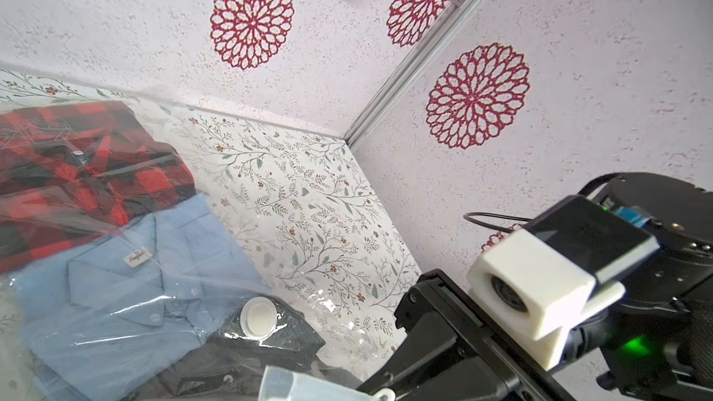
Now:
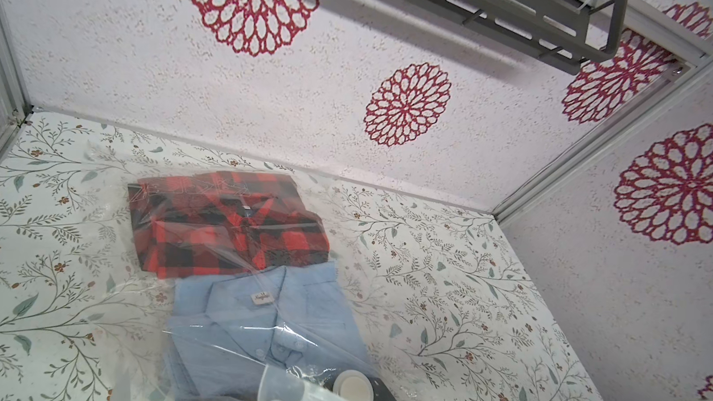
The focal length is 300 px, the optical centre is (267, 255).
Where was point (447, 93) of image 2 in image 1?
[290, 6]
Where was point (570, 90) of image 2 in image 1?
[392, 11]
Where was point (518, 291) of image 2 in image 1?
[367, 205]
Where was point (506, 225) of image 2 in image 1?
[355, 148]
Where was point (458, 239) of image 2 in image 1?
[318, 165]
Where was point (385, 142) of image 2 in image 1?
[239, 65]
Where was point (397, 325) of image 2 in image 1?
[269, 254]
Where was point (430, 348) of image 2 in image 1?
[301, 268]
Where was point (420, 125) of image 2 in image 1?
[270, 44]
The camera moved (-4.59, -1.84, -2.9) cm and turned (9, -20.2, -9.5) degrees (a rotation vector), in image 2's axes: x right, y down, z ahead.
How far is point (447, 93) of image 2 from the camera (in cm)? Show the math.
In image 1: (290, 6)
Lens distortion: small, but non-square pixels can throw off triangulation
Depth ≈ 59.3 cm
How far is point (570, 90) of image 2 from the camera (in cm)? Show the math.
In image 1: (392, 11)
Lens distortion: small, but non-square pixels can throw off triangulation
Depth ≈ 60.9 cm
